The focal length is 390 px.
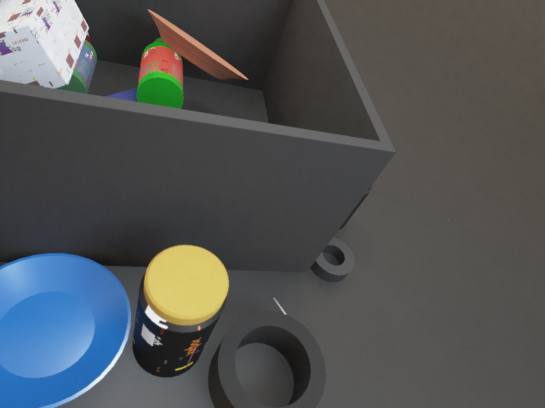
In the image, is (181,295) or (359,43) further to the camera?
(359,43)

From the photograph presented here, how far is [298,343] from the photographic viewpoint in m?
0.40

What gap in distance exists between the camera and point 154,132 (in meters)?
0.30

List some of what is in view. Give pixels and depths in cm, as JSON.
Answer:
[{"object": "plate", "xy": [193, 51], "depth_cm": 48.2}, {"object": "jar", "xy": [178, 308], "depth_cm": 28.8}, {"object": "bottle", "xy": [161, 76], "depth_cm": 46.8}]

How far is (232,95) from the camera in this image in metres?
0.71

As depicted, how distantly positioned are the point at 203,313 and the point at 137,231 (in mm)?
145

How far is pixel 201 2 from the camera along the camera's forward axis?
607 mm

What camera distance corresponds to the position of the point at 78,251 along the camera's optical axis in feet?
1.34

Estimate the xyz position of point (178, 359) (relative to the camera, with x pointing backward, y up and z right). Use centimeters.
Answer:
(-34.3, -13.5, -8.2)

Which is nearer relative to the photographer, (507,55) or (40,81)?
(40,81)

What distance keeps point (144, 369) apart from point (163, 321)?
11.3 cm

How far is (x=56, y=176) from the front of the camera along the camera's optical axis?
32.3cm

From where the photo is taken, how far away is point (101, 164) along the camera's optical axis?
320 mm

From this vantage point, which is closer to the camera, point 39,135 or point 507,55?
point 39,135

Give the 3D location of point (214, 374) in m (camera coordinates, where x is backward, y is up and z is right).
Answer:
(-0.371, -0.161, -0.055)

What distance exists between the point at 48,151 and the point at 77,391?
202mm

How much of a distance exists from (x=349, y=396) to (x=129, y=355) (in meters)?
0.24

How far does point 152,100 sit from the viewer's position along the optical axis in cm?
48.3
